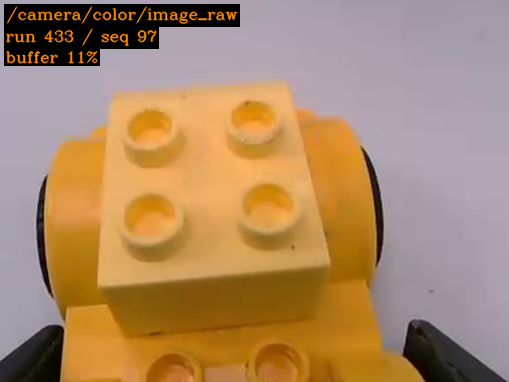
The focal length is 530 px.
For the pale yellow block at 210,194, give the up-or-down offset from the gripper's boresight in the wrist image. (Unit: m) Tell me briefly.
Target offset 0.036 m up.
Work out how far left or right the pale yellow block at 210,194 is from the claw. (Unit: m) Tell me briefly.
Looks like 0.004 m left.
